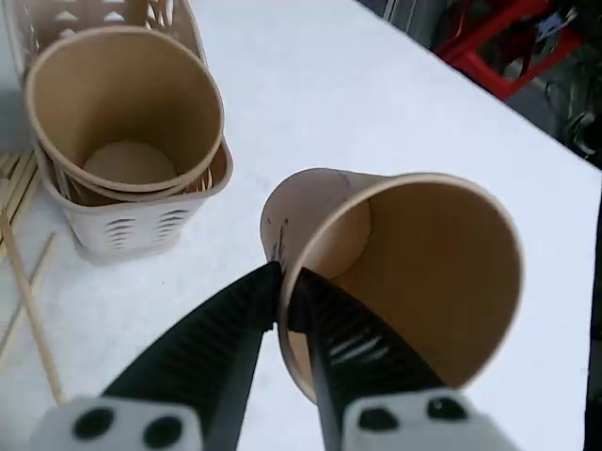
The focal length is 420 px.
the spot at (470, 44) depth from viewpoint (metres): 1.43
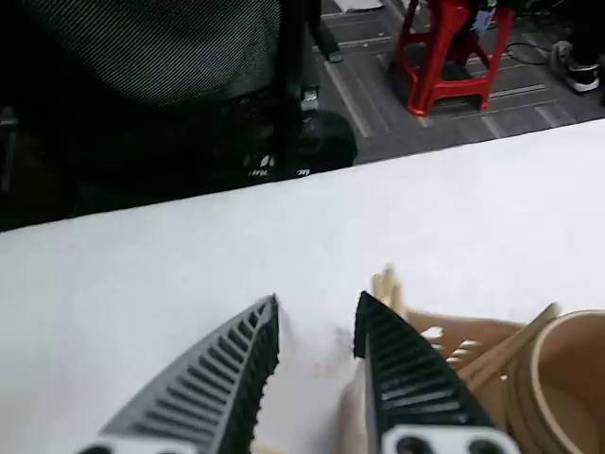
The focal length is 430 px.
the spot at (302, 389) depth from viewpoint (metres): 0.35
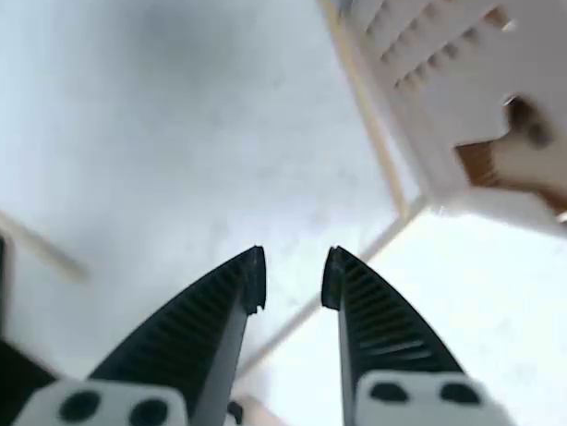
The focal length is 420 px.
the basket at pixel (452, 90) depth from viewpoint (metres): 0.16
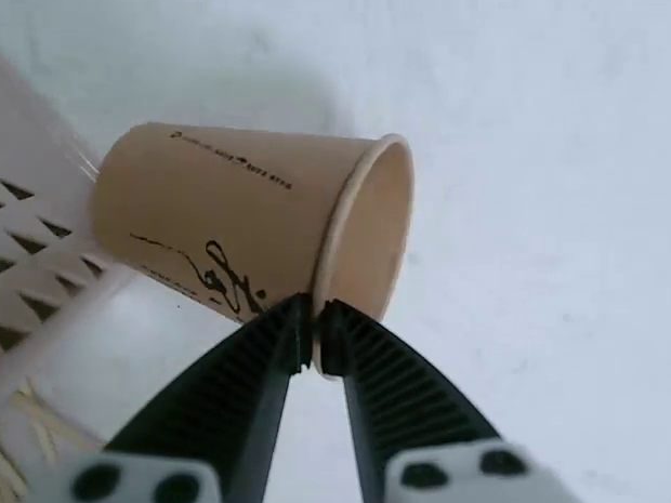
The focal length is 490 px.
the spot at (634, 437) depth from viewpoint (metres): 0.24
